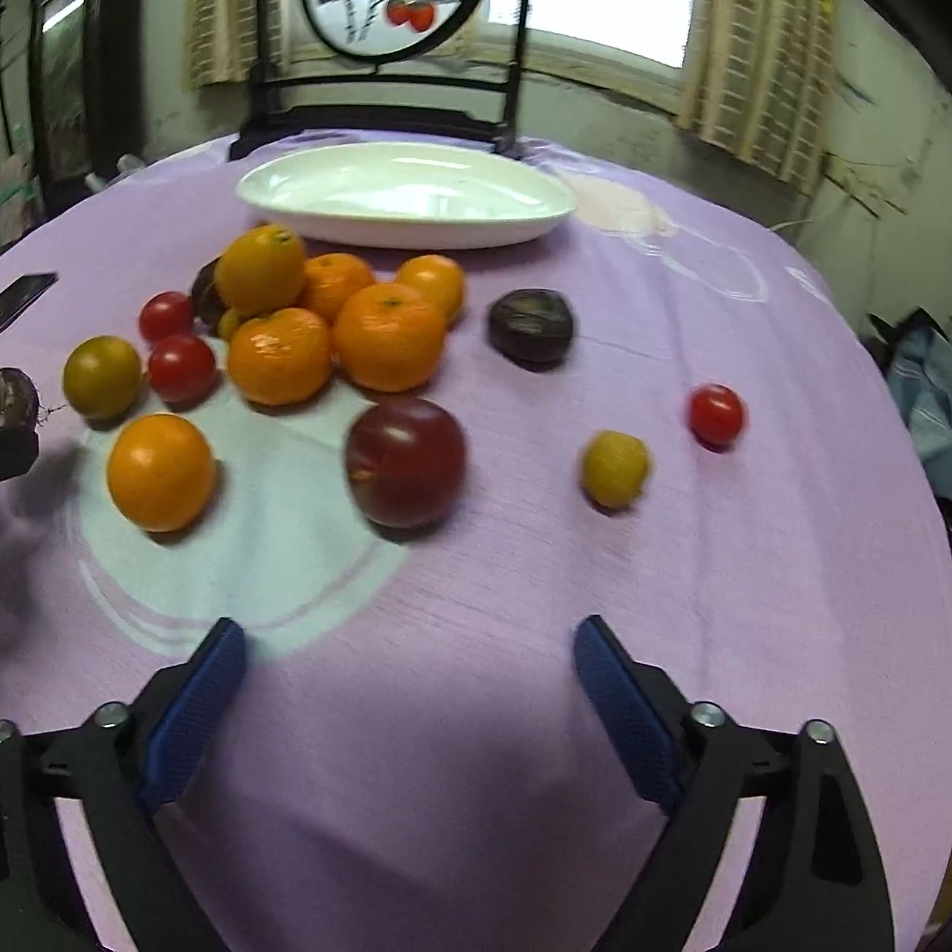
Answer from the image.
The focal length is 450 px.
1. In pixel coordinates with the origin at the top-left and y increasing downward, which has the larger y value: the small yellow fruit at pixel (614, 464) or the red tomato at pixel (167, 312)? Format: JSON
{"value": "the small yellow fruit"}
2. In the picture, if the small yellow fruit at pixel (614, 464) slid a little to the left, would the sideways gap between the small yellow fruit at pixel (614, 464) and the red tomato at pixel (167, 312) widen? Format: JSON
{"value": "no"}
3. Which direction, right or left from the camera's perspective, does the dark fruit at pixel (407, 447) travel if someone pushes it directly toward the red tomato at pixel (167, 312)? Format: JSON
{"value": "left"}
4. Which would a vertical shutter slit moving right-to-left across the frame expose first, the small yellow fruit at pixel (614, 464) or the dark fruit at pixel (407, 447)? Format: JSON
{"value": "the small yellow fruit"}
